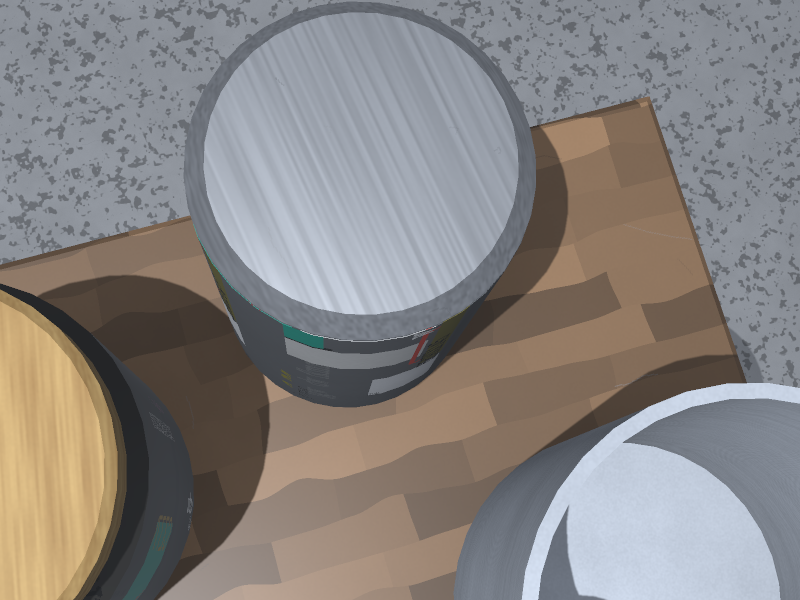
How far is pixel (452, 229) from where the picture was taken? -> 225 millimetres
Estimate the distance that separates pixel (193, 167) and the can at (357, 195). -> 31 millimetres
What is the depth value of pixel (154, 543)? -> 262 millimetres
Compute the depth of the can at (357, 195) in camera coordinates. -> 225 millimetres
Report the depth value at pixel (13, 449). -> 219 millimetres
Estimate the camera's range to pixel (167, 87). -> 1303 millimetres
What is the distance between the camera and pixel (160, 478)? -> 257 millimetres
